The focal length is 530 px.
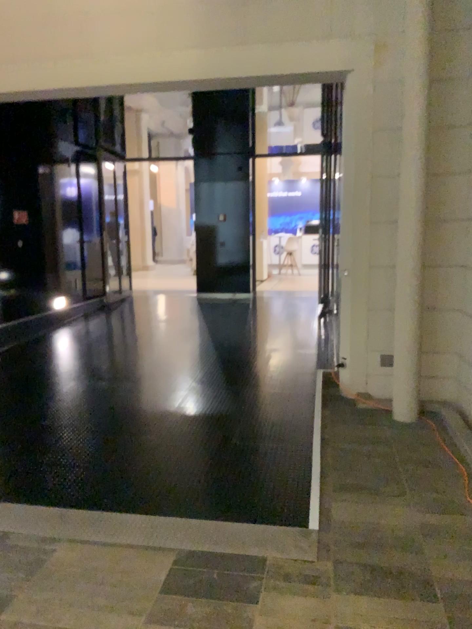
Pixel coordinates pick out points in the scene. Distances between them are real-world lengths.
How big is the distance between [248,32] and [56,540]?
14.3 ft

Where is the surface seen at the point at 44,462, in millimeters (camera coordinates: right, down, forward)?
(-1303, 1055, 3623)

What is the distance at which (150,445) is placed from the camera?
380 cm

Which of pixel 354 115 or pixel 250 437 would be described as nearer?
pixel 250 437

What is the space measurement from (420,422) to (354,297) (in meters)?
1.25

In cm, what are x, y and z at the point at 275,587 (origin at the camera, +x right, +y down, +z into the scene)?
(18, 125, 237)

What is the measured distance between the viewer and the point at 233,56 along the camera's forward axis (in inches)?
189

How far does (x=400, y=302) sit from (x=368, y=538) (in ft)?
6.83

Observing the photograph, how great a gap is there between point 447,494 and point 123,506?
1.93 metres

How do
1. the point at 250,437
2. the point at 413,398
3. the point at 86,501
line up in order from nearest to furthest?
the point at 86,501
the point at 250,437
the point at 413,398

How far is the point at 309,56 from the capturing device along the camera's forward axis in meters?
4.67

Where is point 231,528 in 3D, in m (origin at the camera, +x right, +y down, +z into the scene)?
(-0.02, 1.16, 2.78)

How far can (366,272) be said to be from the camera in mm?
4824

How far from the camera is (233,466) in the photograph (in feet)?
11.3

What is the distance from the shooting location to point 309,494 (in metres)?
3.16

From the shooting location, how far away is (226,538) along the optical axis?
2711 millimetres

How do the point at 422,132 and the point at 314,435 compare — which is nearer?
the point at 314,435

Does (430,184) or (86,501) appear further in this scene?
(430,184)

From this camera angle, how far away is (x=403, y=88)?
4125 mm

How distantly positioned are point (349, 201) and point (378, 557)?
125 inches

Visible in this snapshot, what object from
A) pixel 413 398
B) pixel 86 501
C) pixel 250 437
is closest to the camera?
pixel 86 501

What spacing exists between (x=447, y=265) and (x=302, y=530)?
285 cm

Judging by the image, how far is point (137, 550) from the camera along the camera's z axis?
8.65 ft
